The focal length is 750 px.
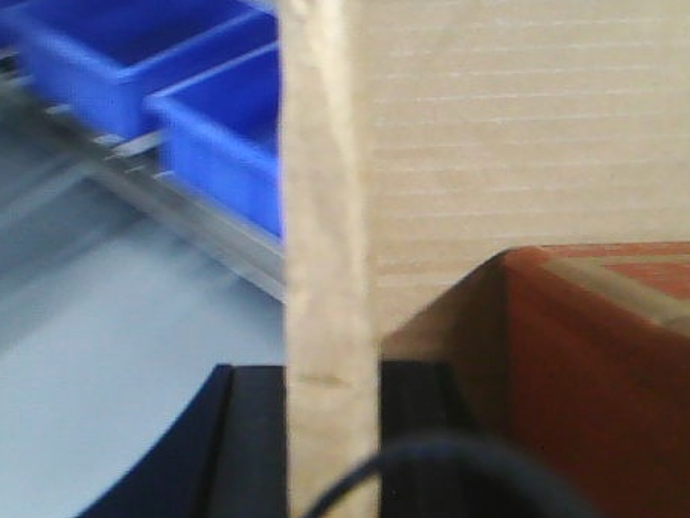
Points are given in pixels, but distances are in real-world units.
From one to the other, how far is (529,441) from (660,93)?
0.418 feet

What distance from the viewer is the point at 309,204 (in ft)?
0.24

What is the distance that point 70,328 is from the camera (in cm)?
106.3

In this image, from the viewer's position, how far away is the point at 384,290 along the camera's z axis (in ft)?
0.89

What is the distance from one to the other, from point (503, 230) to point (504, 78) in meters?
0.05

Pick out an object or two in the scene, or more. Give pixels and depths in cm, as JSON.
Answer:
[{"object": "red-brown panel", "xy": [655, 430], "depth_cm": 17.9}]

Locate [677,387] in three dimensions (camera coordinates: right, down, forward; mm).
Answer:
(70, 27, 167)

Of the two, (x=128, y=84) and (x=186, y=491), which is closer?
(x=186, y=491)

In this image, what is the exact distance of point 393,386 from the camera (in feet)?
0.33

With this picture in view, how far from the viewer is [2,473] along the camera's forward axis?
1.03 metres

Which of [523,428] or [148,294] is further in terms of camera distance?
[148,294]

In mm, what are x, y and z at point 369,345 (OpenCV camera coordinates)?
(2, 9, 79)

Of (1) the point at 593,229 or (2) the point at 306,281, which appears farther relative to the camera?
(1) the point at 593,229

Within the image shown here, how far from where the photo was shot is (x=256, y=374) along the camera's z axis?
0.359ft

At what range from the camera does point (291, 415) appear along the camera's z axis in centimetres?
7.8

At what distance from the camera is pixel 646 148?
0.871ft

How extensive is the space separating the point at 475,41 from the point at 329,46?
192 millimetres
